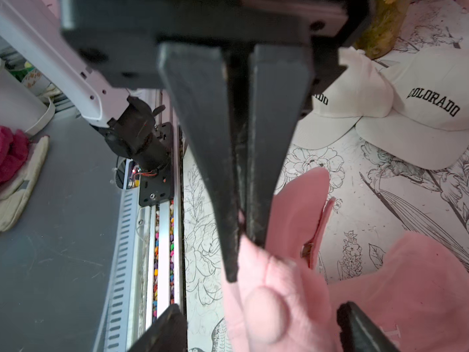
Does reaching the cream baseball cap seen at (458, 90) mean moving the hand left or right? Right
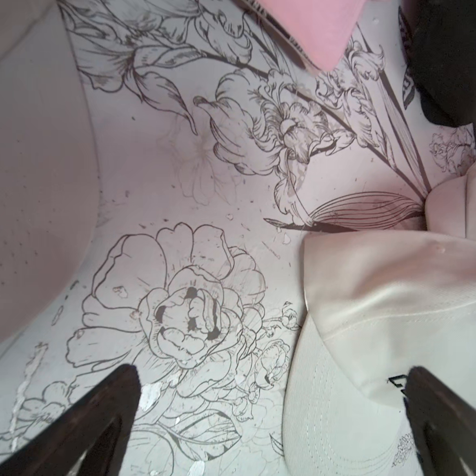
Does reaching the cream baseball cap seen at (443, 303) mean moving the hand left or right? Right
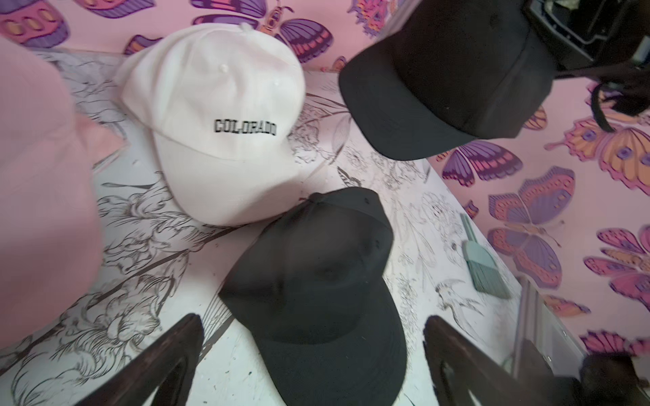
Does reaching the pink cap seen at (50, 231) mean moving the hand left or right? Left
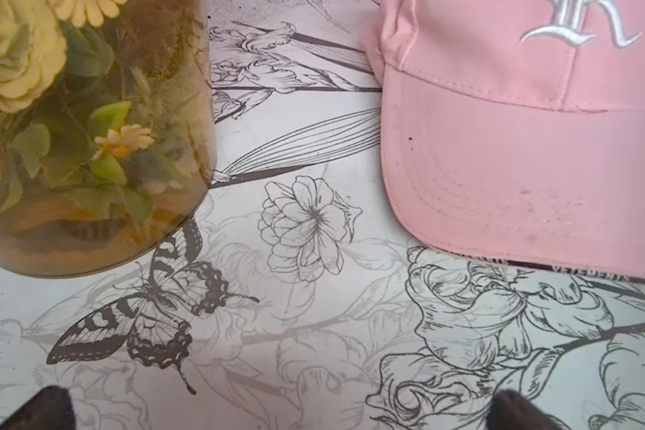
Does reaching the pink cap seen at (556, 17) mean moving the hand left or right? Right
